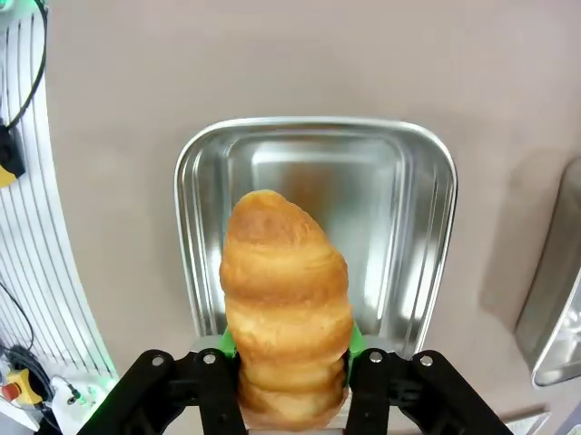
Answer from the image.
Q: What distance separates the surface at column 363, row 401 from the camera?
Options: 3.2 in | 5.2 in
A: 3.2 in
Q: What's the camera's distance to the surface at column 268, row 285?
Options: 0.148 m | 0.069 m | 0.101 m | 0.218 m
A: 0.101 m
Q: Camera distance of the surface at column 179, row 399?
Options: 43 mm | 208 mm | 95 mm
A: 95 mm
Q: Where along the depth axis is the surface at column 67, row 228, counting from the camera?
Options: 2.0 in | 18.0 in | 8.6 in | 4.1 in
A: 8.6 in
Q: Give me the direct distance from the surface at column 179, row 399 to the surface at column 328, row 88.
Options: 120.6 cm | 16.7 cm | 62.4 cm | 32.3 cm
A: 16.7 cm
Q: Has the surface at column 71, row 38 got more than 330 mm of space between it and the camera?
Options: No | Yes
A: No
